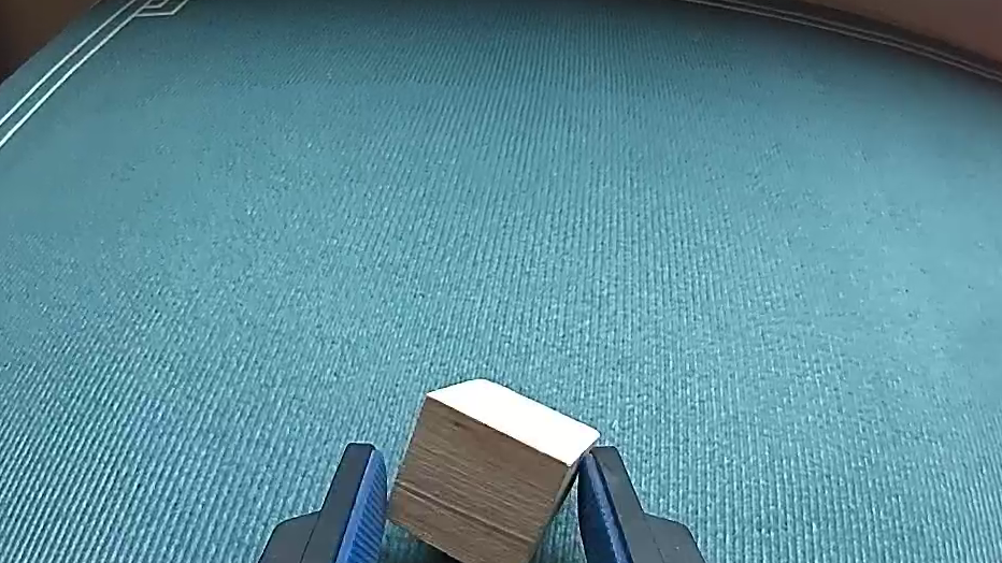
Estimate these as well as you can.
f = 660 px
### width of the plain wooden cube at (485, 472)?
Around 30 mm

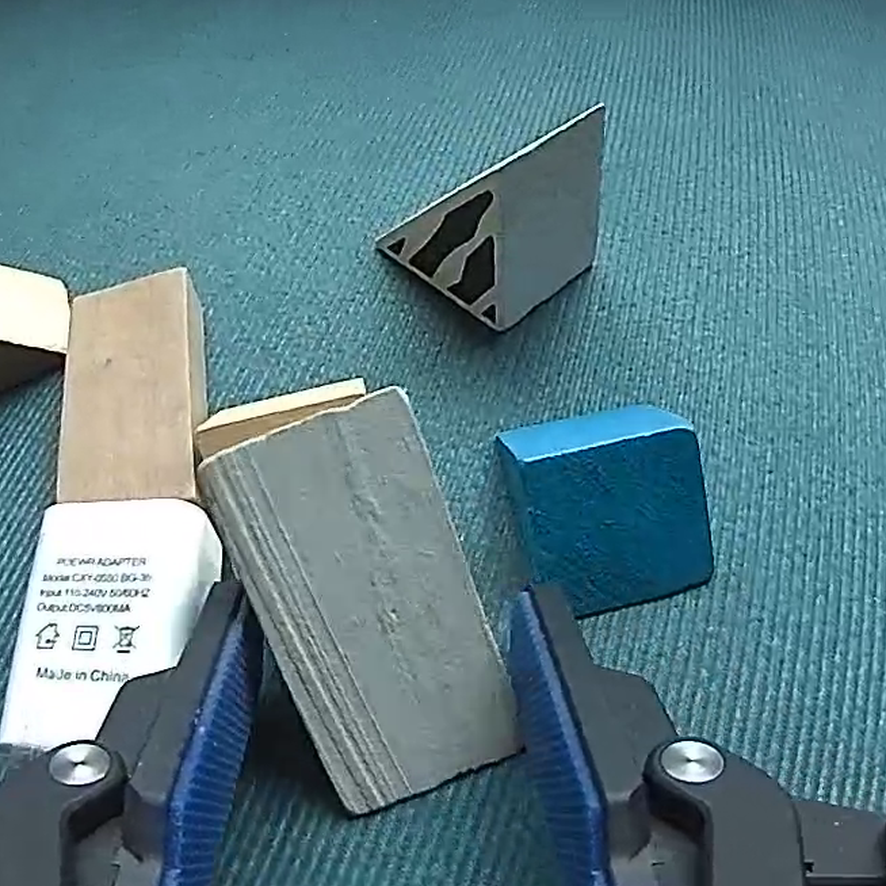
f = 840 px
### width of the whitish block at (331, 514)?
Around 29 mm

